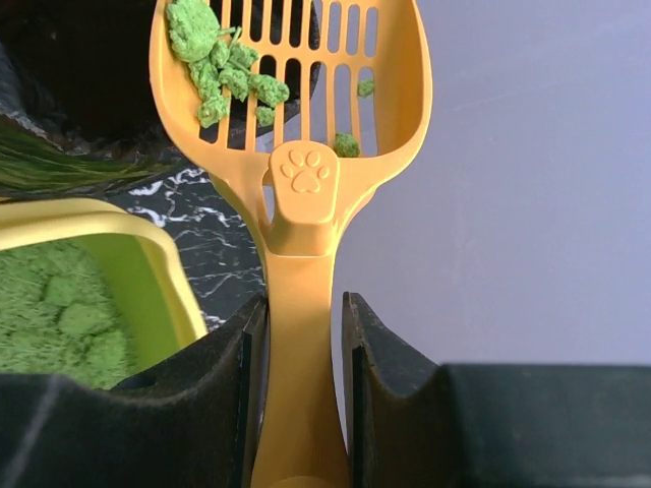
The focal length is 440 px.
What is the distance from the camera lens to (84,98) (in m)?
0.386

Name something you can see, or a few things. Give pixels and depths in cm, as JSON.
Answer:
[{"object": "orange slotted scoop", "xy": [301, 192], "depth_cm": 11.8}]

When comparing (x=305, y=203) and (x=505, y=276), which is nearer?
(x=305, y=203)

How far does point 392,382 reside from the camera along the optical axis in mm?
69

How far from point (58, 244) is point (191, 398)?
41.7 cm

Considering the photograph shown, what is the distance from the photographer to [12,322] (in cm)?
36.7

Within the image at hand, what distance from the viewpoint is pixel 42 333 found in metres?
0.382

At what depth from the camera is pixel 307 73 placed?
181 mm

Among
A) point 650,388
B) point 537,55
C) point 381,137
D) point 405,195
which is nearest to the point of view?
point 650,388

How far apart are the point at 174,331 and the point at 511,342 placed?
0.379 metres

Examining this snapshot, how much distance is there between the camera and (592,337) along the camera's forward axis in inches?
18.62

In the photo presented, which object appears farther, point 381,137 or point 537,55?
point 537,55

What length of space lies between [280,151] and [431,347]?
504mm

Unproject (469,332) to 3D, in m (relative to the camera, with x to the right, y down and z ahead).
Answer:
(0.179, 0.111, 0.546)

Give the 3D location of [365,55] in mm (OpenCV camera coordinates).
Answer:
(17, -80, 186)

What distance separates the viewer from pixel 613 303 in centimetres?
45.9

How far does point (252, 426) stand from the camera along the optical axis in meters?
0.108
